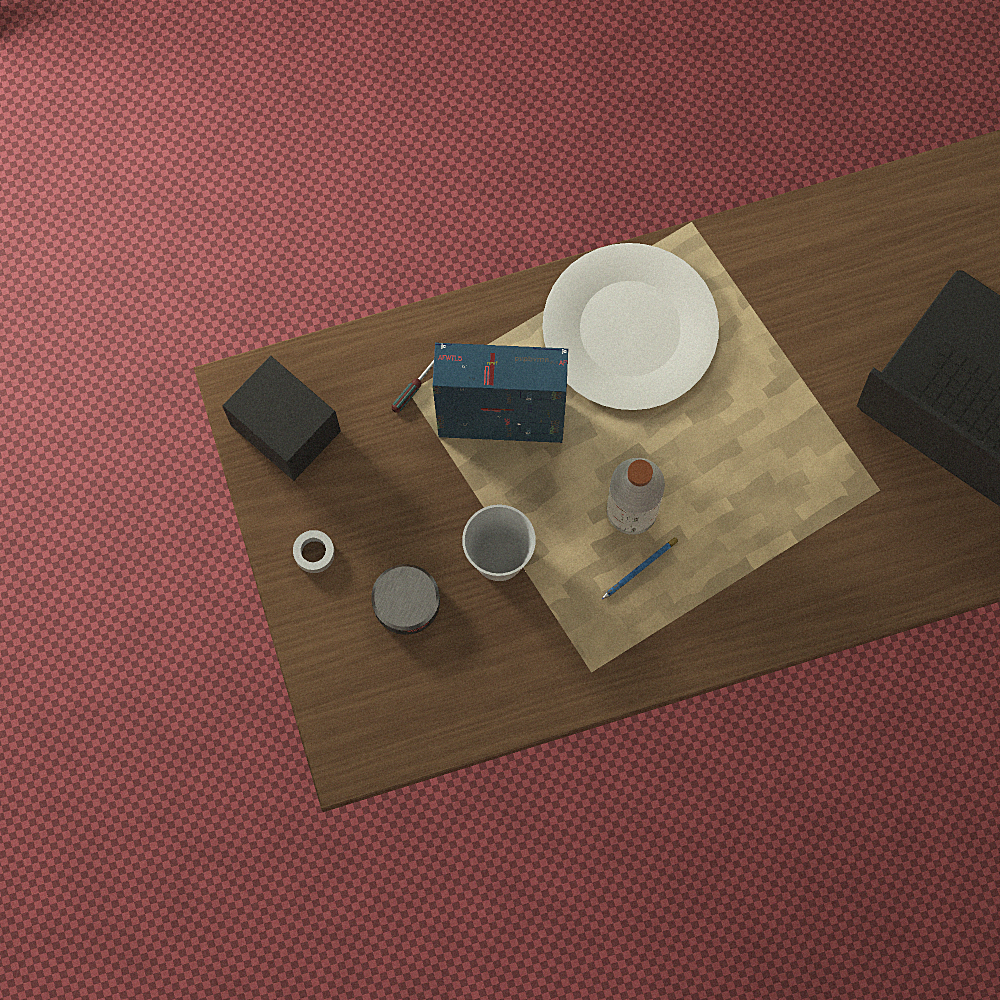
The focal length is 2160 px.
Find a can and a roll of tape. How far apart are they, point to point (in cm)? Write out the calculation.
Can: pixel (405, 599), depth ≈ 269.0 cm
Roll of tape: pixel (310, 538), depth ≈ 273.0 cm
Gap across the image ≈ 14.3 cm
Depth gap = 273.0 - 269.0 = 4.0 cm
Straight-line distance = sqrt(gap across the image^2 + depth gap^2) = sqrt(14.3^2 + 4.0^2) = 14.8 cm
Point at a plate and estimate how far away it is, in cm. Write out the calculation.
Pixel: (632, 325)
Opposite edges: (589, 252), (674, 398)
Apparent size = sqrt((674 - 589)^2 + (398 - 252)^2) = 169 px
Real size ≈ 22.6 cm
Depth = focal length * real size / apparent size = 2160 * 22.6 / 169 = 288.9 cm
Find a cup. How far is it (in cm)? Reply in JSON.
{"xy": [498, 541], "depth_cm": 274.0}
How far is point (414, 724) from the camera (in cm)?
268.6
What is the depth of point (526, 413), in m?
2.660
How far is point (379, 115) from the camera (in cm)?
363.3
